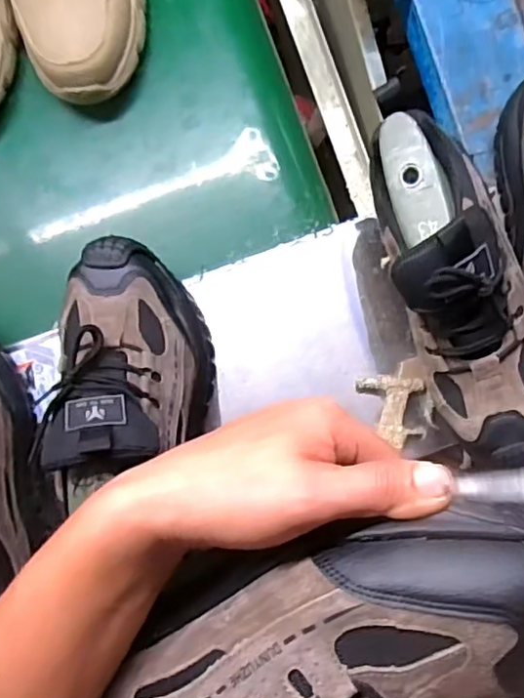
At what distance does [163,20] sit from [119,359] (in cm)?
34.2

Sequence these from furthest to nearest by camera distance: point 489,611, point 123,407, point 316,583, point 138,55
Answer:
point 138,55
point 123,407
point 316,583
point 489,611

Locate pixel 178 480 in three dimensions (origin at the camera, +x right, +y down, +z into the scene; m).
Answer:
(-0.033, 0.054, 0.242)

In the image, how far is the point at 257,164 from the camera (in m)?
0.595

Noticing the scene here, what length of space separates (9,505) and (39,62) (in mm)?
379

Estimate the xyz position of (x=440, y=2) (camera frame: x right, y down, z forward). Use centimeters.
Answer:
(17.7, -33.7, 59.1)

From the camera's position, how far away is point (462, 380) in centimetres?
45.2

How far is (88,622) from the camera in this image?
9.65 inches

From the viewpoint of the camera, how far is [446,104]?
0.597 meters

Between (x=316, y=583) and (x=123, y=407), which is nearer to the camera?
(x=316, y=583)

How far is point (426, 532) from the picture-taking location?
23.2 centimetres

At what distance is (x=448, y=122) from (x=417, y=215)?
24.1 centimetres

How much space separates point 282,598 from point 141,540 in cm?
6.3

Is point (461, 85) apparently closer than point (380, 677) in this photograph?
No

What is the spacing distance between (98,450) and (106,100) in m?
0.350

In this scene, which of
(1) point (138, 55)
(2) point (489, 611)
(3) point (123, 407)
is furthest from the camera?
(1) point (138, 55)

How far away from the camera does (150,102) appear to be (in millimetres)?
607

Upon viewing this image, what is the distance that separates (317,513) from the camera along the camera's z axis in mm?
226

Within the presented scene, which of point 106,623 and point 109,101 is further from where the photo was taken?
point 109,101

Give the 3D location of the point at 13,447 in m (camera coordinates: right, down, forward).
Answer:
(-0.212, 0.087, 0.533)

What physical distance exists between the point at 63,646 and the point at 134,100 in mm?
512

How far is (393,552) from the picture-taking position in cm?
23.1

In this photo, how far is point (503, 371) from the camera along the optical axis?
1.446ft
